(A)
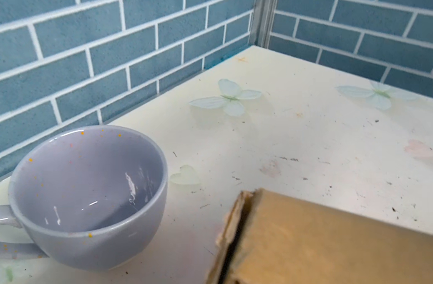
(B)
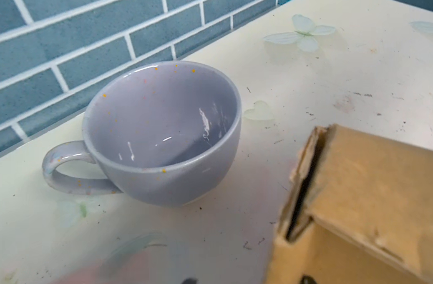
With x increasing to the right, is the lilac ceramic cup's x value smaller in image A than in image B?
yes
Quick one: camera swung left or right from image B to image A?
right
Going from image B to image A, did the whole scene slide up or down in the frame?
down
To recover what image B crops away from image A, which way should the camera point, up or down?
up
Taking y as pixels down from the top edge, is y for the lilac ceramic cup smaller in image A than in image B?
no
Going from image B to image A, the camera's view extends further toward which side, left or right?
right
